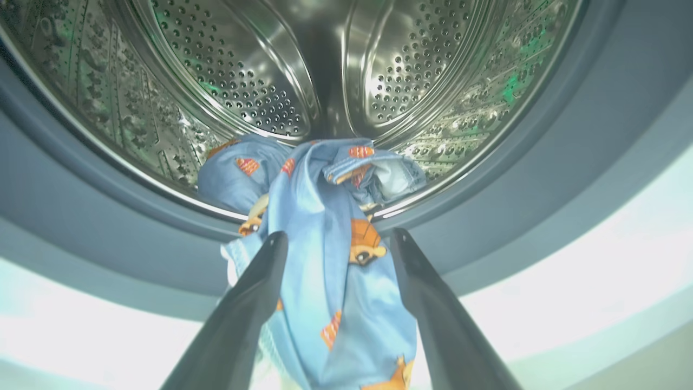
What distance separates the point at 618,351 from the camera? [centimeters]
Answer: about 14.5 cm
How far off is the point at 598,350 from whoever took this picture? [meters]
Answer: about 0.148 m
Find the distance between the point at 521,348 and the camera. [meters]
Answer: about 0.161 m
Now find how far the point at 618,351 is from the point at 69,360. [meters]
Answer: about 0.316 m
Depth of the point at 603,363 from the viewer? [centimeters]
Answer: about 15.0 cm
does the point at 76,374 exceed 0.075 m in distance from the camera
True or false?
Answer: true
